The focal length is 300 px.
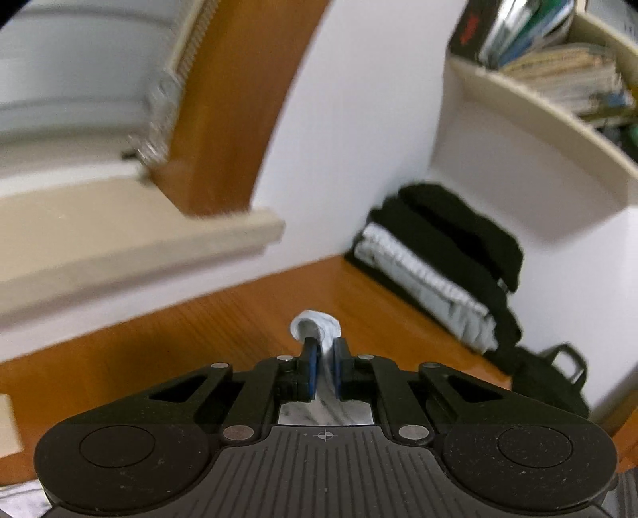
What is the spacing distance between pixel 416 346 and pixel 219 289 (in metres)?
0.307

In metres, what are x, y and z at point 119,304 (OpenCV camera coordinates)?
(-0.207, 0.031, 0.245)

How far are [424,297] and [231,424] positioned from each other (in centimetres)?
52.3

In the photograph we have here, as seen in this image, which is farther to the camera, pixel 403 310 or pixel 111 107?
pixel 403 310

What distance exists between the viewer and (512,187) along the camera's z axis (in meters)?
0.642

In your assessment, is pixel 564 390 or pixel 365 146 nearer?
pixel 365 146

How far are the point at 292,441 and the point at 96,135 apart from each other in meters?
0.288

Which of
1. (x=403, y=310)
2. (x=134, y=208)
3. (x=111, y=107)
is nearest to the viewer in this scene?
(x=111, y=107)

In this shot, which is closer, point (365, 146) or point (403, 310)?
point (365, 146)

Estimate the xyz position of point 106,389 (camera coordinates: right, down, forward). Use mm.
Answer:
(-202, 106, 202)

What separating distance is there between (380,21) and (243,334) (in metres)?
0.444

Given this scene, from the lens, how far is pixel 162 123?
0.218 meters

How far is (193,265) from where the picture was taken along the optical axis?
0.302m

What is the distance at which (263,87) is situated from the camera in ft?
0.720

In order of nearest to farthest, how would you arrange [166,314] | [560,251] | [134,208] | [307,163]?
[134,208] → [166,314] → [307,163] → [560,251]

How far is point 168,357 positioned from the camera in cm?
26.7

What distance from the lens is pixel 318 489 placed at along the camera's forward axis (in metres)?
0.045

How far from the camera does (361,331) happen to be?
43.1cm

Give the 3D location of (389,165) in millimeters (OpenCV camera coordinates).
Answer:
(119, -207, 543)

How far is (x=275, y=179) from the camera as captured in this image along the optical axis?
1.102ft

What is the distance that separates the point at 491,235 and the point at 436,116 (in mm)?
292

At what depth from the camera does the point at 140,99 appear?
0.202m

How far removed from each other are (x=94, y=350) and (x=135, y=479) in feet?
0.896
